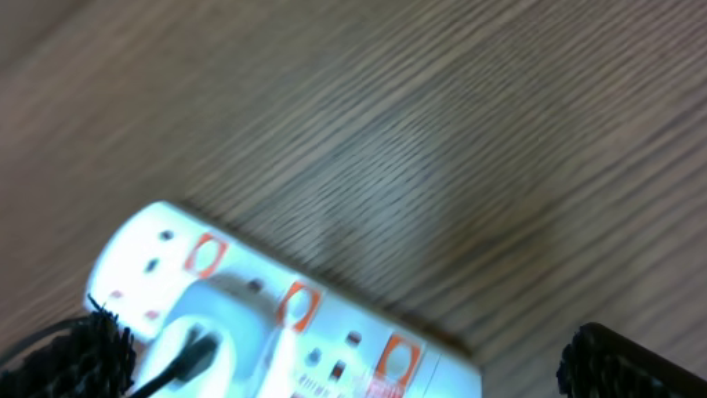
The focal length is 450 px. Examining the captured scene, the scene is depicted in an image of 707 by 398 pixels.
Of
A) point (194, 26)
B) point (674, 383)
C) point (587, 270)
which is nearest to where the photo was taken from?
point (674, 383)

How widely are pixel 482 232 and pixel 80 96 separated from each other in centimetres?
25.2

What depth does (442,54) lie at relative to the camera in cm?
23.9

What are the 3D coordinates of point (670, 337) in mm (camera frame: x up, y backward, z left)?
(-67, -217, -154)

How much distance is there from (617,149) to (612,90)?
31 mm

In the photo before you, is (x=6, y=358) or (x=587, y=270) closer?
(x=587, y=270)

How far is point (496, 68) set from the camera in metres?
0.23

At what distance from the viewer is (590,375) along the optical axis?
90 mm

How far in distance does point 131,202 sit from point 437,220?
0.582 feet

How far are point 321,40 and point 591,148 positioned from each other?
15.6cm

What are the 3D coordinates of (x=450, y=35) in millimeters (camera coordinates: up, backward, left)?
(89, -239, -53)

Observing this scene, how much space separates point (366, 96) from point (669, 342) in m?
0.20

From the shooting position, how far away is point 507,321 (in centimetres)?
22.9

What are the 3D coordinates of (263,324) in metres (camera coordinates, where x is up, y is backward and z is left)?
(-0.055, -0.200, 0.040)

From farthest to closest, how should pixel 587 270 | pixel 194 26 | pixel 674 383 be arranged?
1. pixel 194 26
2. pixel 587 270
3. pixel 674 383

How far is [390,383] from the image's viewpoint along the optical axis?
0.697ft

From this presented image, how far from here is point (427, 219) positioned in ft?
0.78

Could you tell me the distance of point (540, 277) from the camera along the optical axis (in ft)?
0.75

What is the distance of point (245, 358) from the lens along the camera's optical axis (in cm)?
19.4

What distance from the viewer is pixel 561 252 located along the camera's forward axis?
0.742ft

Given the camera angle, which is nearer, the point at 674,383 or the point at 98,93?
the point at 674,383

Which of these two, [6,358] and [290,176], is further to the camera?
[6,358]

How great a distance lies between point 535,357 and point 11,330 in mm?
303
